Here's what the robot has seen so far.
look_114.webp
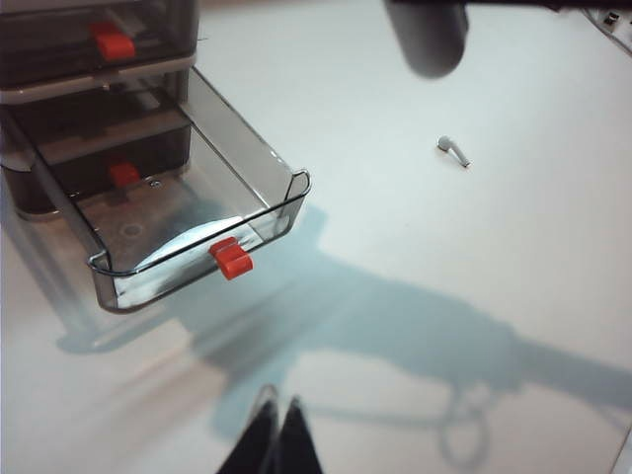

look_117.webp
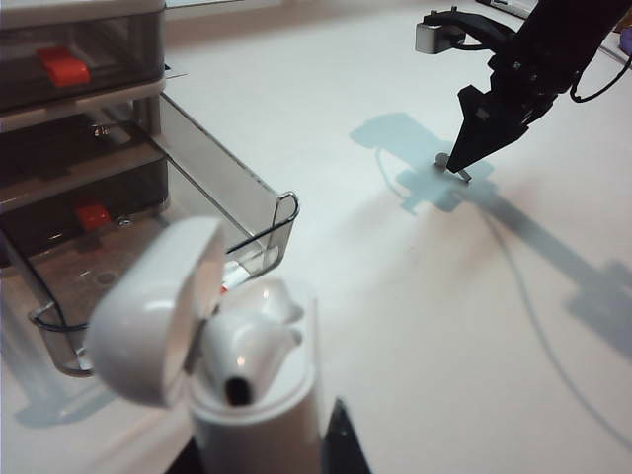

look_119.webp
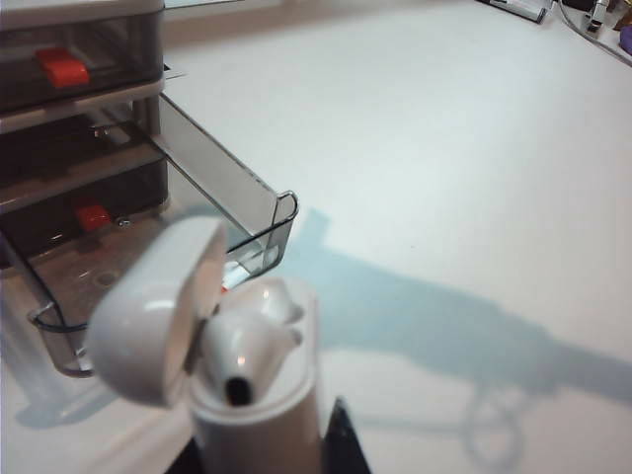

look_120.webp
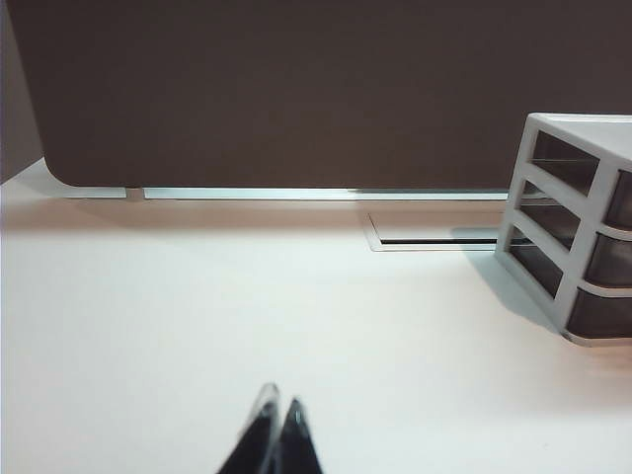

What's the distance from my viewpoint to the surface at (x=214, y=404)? around 30.4 cm
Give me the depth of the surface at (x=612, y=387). around 33.2 cm
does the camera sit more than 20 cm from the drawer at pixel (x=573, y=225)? yes
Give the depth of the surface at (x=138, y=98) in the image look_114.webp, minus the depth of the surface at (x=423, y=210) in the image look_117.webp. -9.1 cm
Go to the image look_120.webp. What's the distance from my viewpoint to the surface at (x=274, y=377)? around 32.8 cm
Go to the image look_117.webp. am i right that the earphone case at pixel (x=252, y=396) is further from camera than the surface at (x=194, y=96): no
